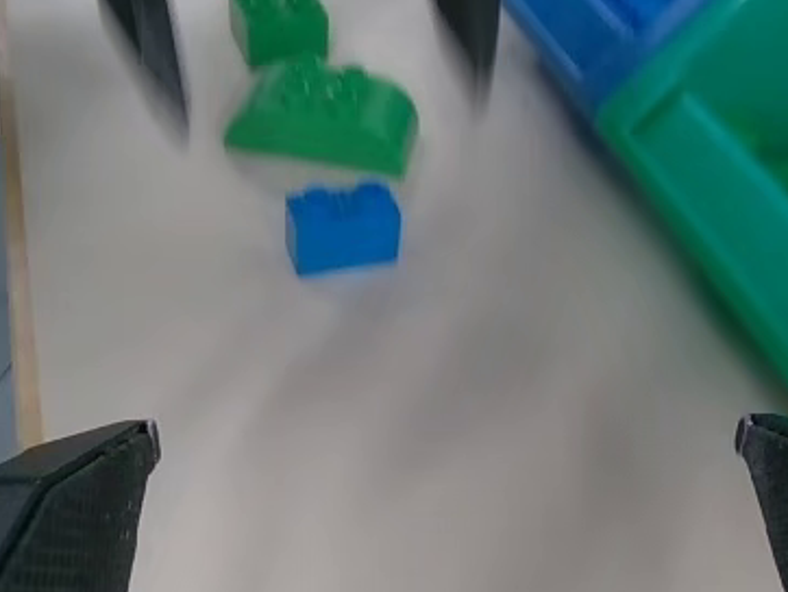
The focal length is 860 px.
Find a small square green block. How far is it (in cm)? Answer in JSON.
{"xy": [277, 16], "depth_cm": 30.8}
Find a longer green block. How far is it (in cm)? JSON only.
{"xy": [321, 116], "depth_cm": 28.0}
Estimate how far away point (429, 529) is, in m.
0.21
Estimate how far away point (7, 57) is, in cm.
32.1
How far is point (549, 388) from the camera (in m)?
0.24
